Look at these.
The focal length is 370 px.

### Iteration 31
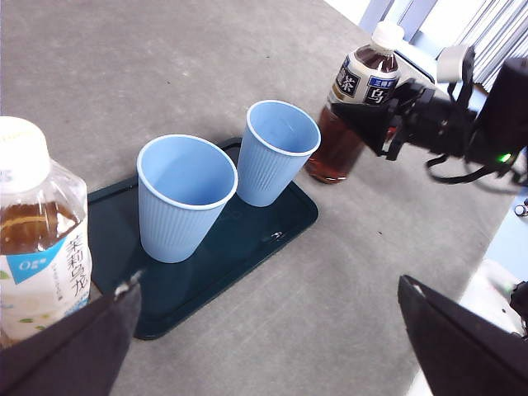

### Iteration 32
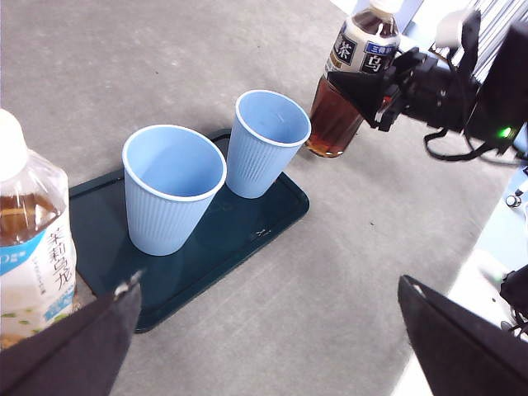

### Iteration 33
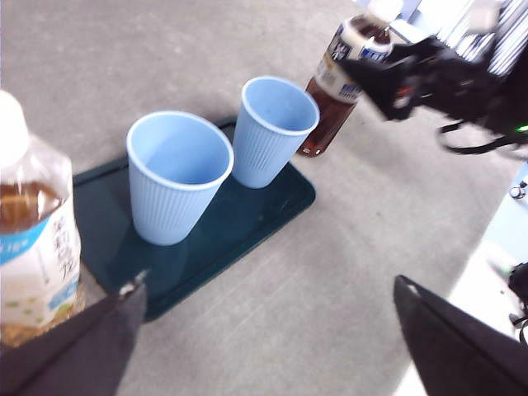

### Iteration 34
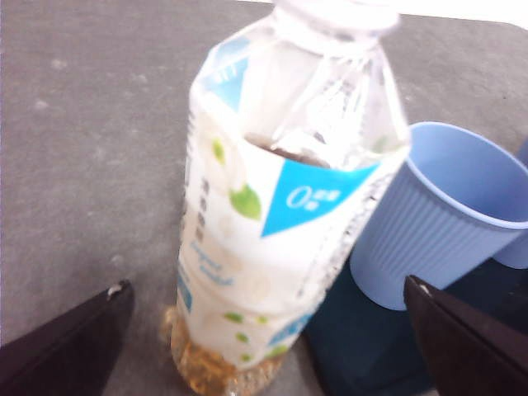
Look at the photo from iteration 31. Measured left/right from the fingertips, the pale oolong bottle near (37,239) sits 0.110 m to the left.
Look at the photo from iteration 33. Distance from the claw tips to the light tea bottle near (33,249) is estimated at 0.125 m.
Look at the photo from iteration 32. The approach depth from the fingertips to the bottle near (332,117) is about 0.377 m.
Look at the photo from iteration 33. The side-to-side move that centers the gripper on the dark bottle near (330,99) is 0.070 m to the right.
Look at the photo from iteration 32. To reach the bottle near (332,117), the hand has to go right.
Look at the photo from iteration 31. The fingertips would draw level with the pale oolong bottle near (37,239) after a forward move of 0.053 m.
